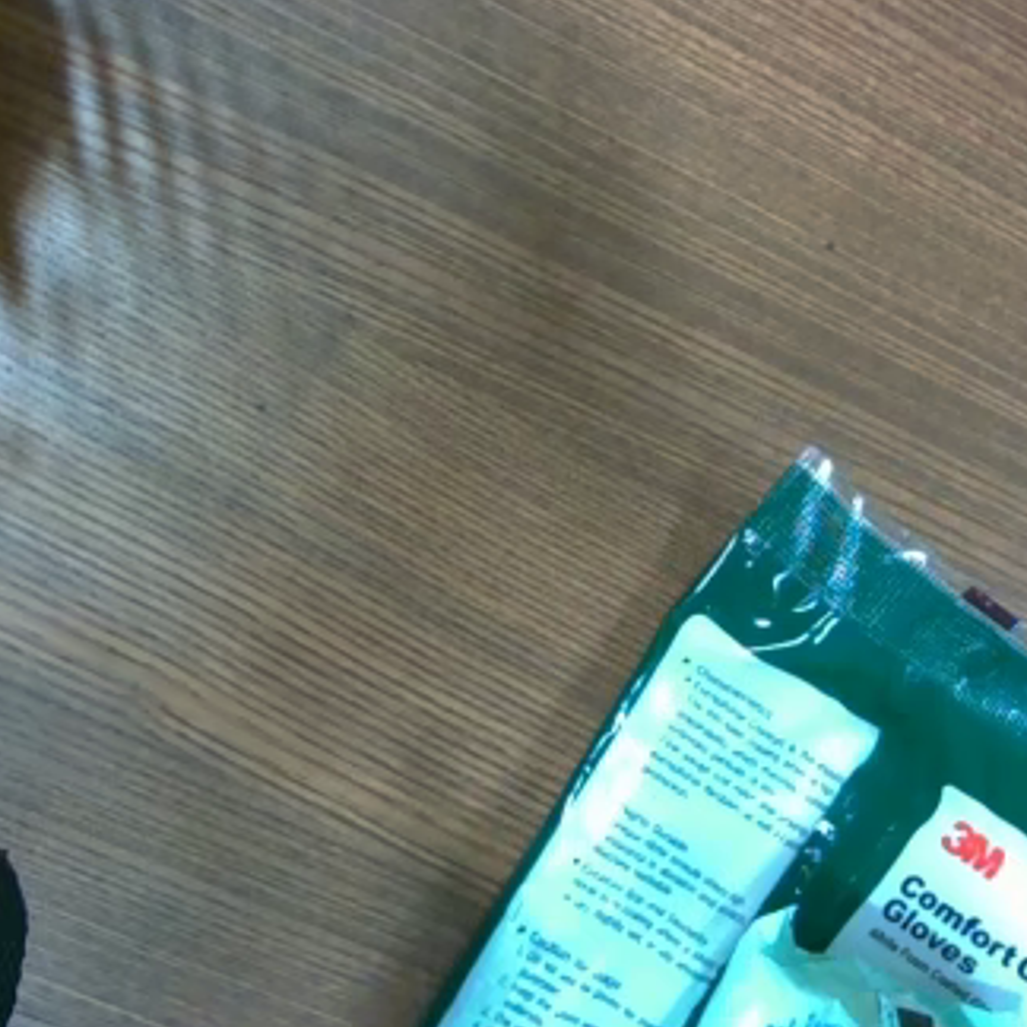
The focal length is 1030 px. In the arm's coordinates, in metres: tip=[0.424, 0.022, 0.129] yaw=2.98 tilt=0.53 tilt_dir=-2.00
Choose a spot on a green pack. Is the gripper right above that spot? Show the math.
Green pack: pixel (860, 775)
Where the gripper would land: (460, 709)
Gap right in the picture ≈ 0.091 m
Gap up in the picture ≈ -0.015 m
Picture right, in the arm's axes = (cos(yaw), sin(yaw)) = (cos(2.98), sin(2.98)) = (-0.987, 0.161)
Picture up, in the arm's axes = (-sin(yaw), cos(yaw)) = (-0.161, -0.987)
Move = gap right × picture right + gap up × picture up = 0.091 × (-0.987, 0.161) + (-0.015) × (-0.161, -0.987) = (-0.087, 0.029) m
Goal = tip + move = (0.424, 0.022) + (-0.087, 0.029) = (0.337, 0.051) m
Distance to move = √((-0.087)² + 0.029²) = 0.092 m
Lined up (within 0.02 m)? 0.092 ≥ 0.02, so no
